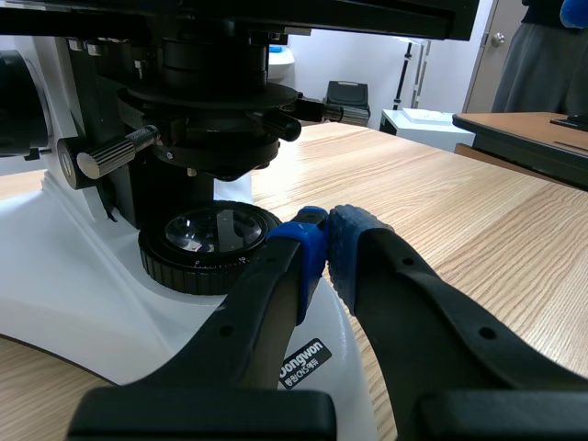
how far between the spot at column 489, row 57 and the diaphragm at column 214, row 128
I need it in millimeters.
2699
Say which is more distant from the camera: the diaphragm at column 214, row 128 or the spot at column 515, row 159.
spot at column 515, row 159
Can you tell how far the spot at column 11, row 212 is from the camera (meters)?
0.209
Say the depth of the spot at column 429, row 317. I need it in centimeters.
7.5
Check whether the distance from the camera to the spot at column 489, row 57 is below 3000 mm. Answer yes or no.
yes
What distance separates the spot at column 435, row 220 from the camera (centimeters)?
38.5
